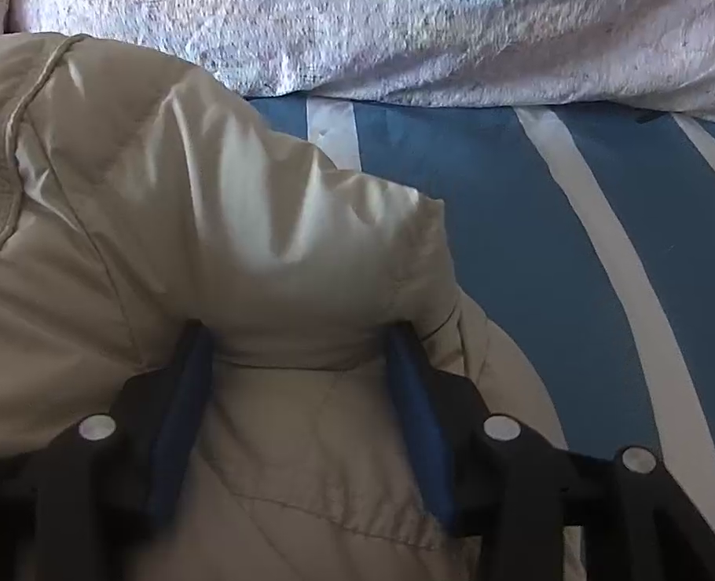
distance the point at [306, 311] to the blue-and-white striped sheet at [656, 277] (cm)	16.8
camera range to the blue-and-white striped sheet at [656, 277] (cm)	19.1
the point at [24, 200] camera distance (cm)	10.1
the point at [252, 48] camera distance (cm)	24.1
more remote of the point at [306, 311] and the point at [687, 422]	point at [687, 422]
